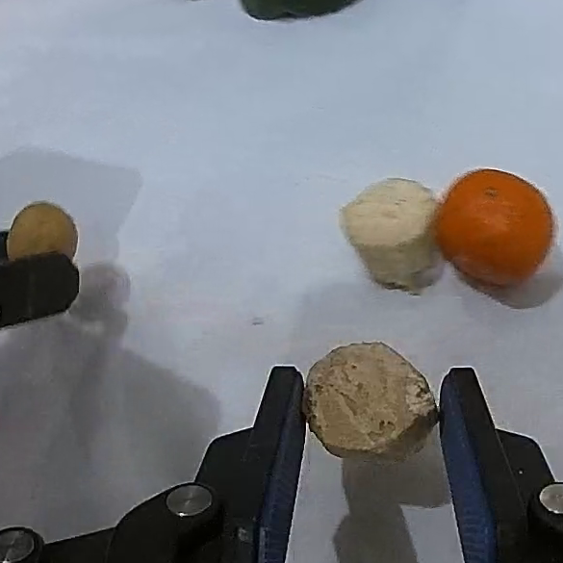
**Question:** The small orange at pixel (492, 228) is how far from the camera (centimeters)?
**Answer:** about 15.2 cm

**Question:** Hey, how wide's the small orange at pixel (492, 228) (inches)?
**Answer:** about 1.3 in

